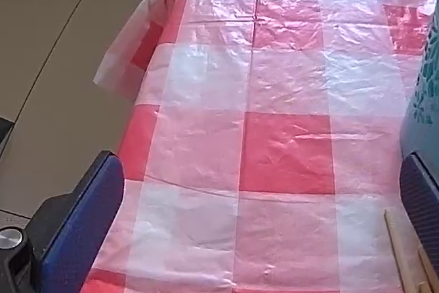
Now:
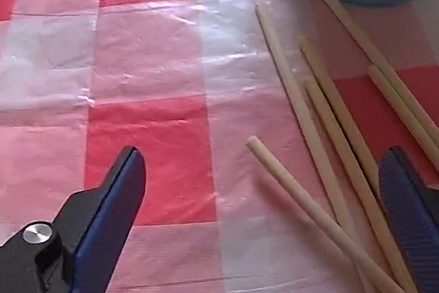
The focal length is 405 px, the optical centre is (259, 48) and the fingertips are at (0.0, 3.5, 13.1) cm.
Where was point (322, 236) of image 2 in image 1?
out of view
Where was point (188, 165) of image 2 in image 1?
out of view
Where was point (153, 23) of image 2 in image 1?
[293, 217]
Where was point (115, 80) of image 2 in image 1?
[258, 269]
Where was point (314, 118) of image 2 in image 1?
out of view
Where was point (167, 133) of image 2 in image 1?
out of view
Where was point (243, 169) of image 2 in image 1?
out of view
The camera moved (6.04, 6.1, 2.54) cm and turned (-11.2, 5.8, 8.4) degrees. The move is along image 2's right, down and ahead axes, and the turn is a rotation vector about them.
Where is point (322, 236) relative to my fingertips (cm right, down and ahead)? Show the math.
In image 1: out of view, so can't triangulate
Depth ~ 14.0 cm
Right of the camera ~ 2.4 cm
Down from the camera ~ 7.1 cm
Offset = (right, down, depth) - fingertips = (2.4, 7.1, 14.0) - (0.0, 3.5, 13.1) = (2.4, 3.6, 0.9) cm
Would the fingertips close on that exact spot? no
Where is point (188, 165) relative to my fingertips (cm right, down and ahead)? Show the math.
In image 1: out of view, so can't triangulate
Depth ~ 15.8 cm
Right of the camera ~ -2.9 cm
Down from the camera ~ 4.8 cm
Offset = (right, down, depth) - fingertips = (-2.9, 4.8, 15.8) - (0.0, 3.5, 13.1) = (-2.9, 1.3, 2.7) cm
Would the fingertips close on that exact spot? no
